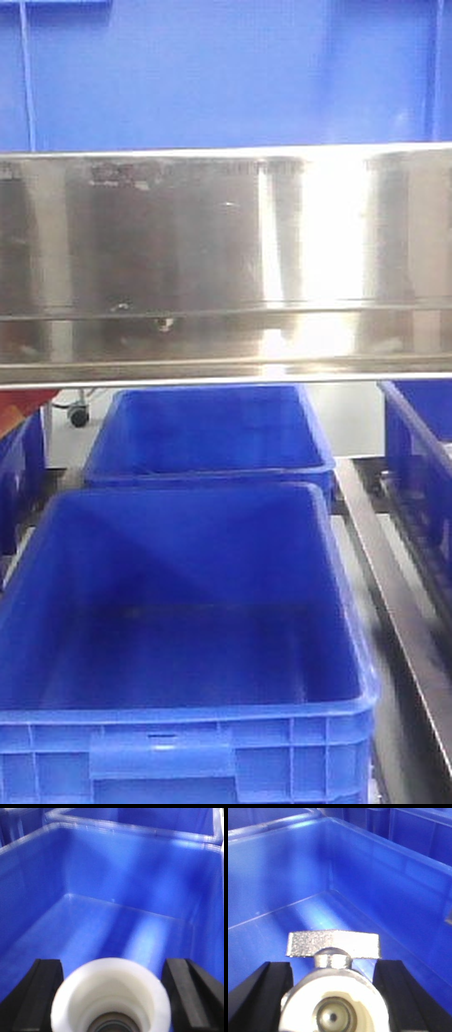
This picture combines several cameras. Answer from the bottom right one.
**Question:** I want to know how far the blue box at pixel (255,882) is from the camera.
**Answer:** approximately 41.6 cm

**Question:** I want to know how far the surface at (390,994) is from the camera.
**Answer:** approximately 8.6 cm

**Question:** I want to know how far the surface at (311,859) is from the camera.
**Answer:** approximately 45.5 cm

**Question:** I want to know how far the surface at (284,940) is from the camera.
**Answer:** approximately 41.5 cm

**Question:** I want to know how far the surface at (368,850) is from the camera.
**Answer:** approximately 38.1 cm

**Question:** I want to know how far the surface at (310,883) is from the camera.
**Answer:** approximately 48.0 cm

